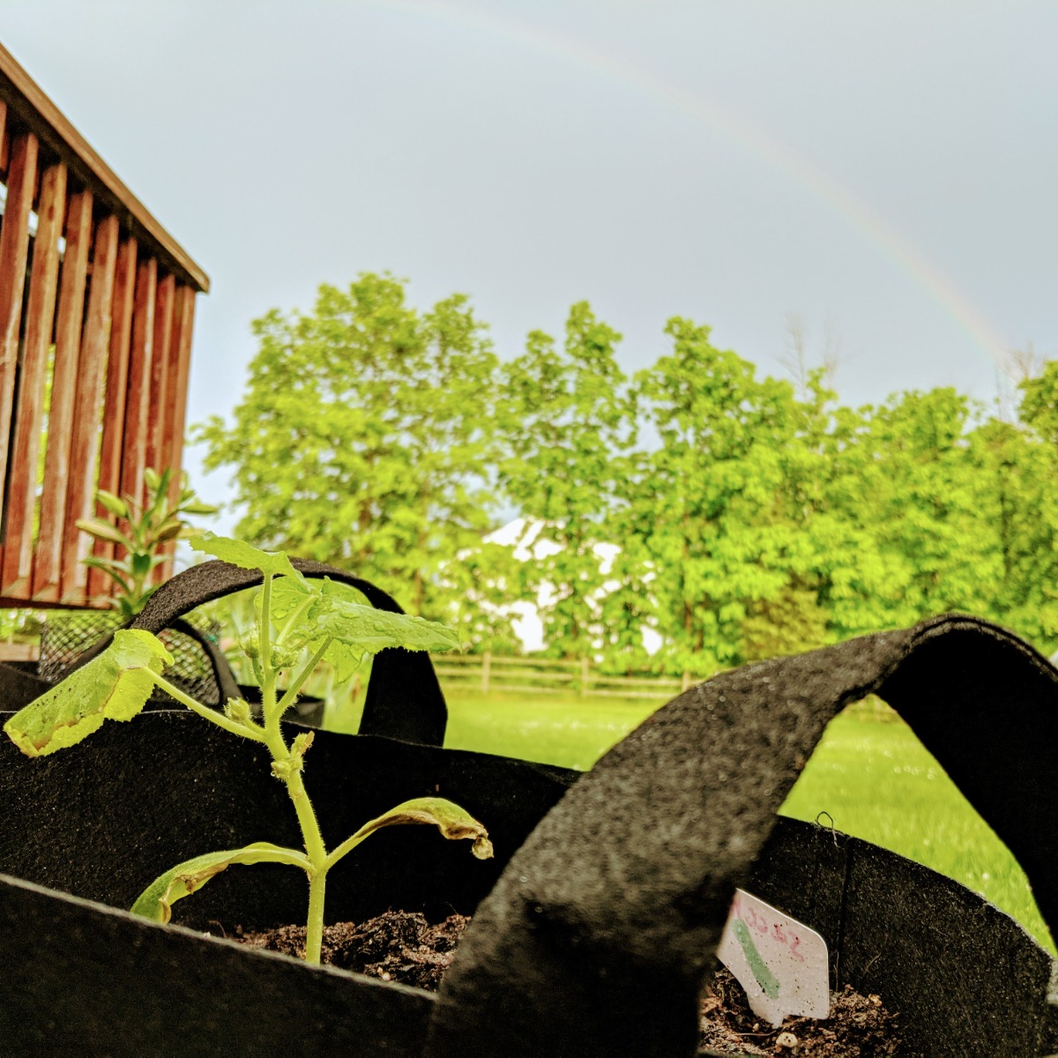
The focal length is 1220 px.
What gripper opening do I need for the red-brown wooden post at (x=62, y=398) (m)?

approx. 0.04 m

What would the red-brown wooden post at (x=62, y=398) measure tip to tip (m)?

approx. 0.76 m

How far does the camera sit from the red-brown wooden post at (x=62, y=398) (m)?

approx. 2.27 m

